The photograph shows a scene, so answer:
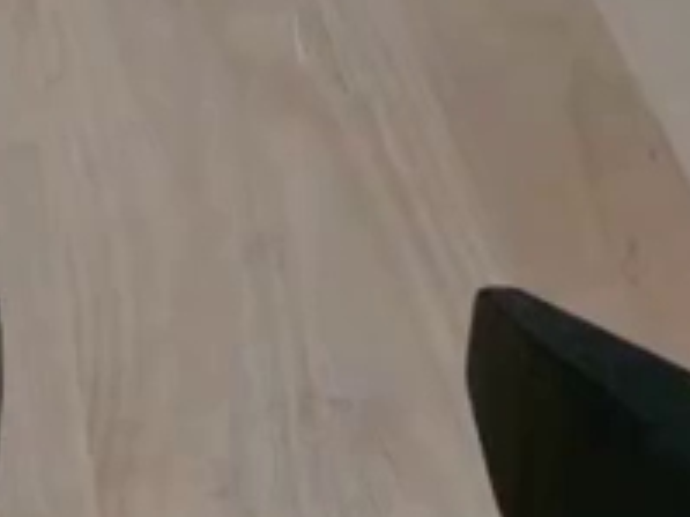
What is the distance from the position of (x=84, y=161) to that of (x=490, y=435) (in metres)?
0.175

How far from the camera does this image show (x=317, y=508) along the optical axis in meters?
0.224

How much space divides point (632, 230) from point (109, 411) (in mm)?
120

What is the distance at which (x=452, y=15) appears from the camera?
291 millimetres

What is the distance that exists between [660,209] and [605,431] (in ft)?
0.608

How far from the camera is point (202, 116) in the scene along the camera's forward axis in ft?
0.885

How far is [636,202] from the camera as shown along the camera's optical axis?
10.43 inches

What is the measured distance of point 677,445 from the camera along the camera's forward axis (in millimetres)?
80

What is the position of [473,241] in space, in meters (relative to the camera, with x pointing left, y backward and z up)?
(-0.026, -0.257, 0.004)

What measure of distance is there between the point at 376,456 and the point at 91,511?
0.186 feet

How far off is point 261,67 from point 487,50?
0.182 feet

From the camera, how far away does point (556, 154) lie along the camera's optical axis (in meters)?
0.270

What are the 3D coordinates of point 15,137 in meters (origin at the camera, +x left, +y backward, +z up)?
(0.080, -0.263, 0.029)

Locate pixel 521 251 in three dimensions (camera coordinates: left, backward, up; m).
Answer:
(-0.036, -0.257, 0.002)

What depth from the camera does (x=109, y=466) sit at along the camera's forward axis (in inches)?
8.82

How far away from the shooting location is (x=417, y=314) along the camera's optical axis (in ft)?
0.809

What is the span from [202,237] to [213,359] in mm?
30

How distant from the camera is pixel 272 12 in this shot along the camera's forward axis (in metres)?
0.288
